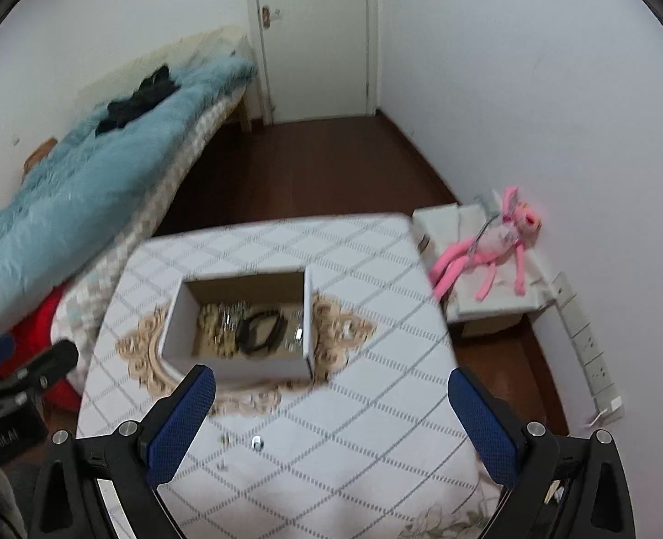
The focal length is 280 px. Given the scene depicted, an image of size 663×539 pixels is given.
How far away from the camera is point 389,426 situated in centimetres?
28.0

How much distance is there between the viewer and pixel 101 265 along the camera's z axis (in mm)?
452

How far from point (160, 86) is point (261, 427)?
5.523ft

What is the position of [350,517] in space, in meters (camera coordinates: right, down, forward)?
(0.020, 0.260, 0.211)

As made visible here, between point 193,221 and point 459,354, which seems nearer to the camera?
point 459,354

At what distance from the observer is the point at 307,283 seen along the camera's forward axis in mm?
331

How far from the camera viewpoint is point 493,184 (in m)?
0.859

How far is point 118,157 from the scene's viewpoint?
1.708 feet

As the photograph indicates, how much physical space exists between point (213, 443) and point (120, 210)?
538mm

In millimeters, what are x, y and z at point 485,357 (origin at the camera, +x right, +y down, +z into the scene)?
(484, 267, 756)

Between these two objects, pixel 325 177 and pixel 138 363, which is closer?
pixel 138 363

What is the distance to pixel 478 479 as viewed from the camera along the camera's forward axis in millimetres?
225

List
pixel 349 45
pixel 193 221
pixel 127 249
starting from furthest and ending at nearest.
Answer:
pixel 349 45 > pixel 193 221 > pixel 127 249

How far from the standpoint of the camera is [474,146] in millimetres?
918

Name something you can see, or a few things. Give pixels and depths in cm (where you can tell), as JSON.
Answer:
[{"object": "black band", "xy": [260, 330]}, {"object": "table", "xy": [378, 433], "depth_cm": 27.7}, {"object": "small ring", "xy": [256, 443]}]

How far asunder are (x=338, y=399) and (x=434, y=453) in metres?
0.132

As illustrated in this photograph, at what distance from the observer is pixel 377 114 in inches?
82.15

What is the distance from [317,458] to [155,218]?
0.673m
